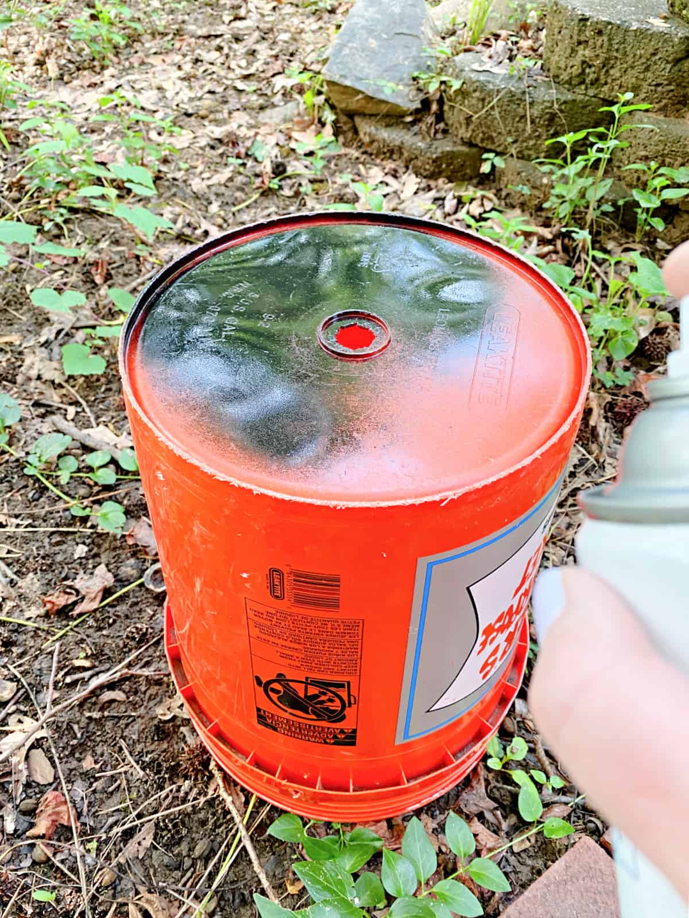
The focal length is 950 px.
> Am I right that the warning label located at <306, 673> is wider than 3 cm?
yes
> How far away from the viewer does the stone located at <513, 108> sit? Roughly is fine.
128 cm
